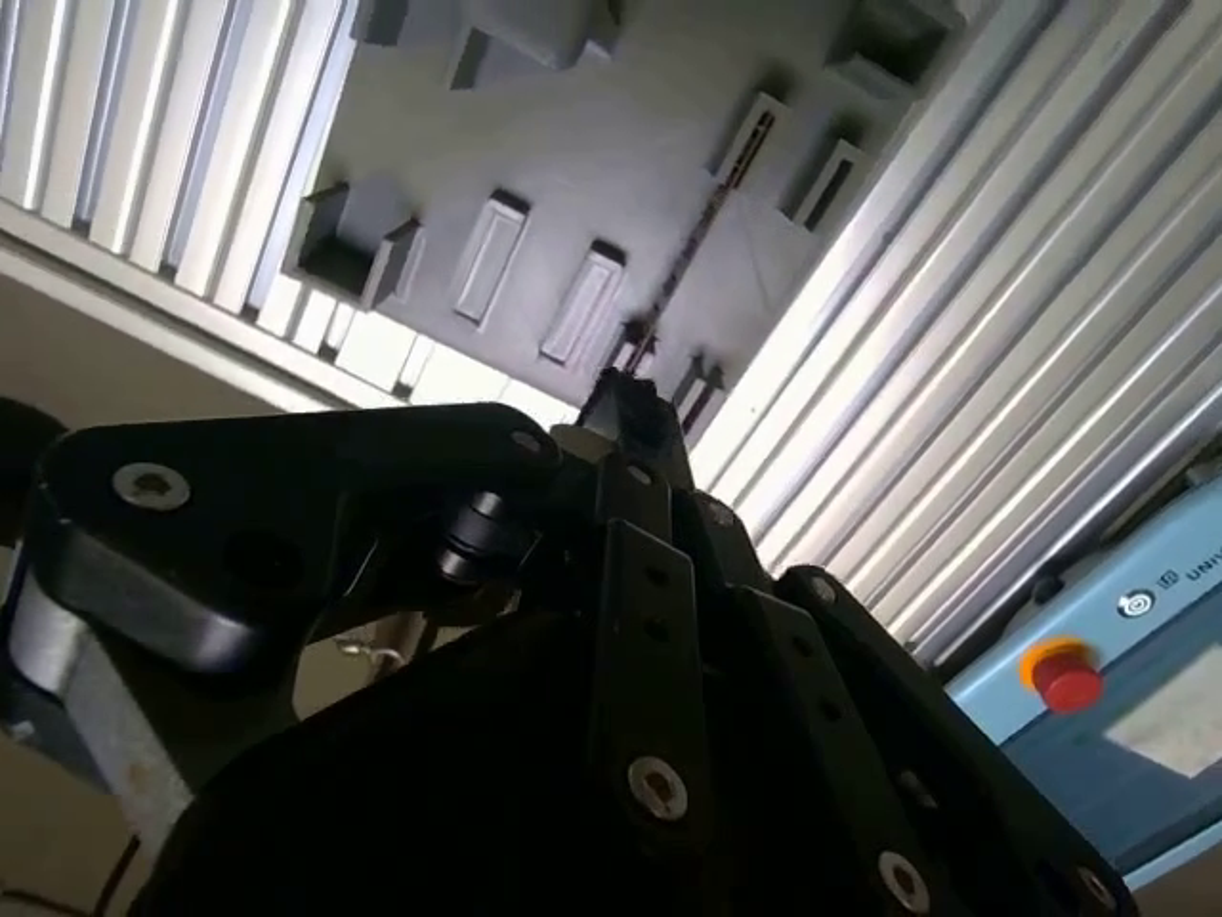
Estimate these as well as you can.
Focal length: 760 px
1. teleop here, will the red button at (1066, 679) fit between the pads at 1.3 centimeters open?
no
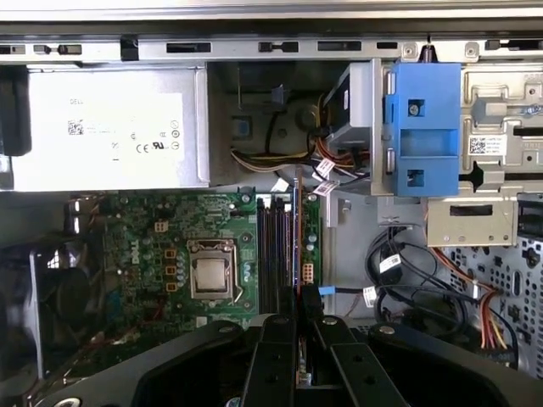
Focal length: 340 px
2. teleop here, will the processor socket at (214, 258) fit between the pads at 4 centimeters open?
no
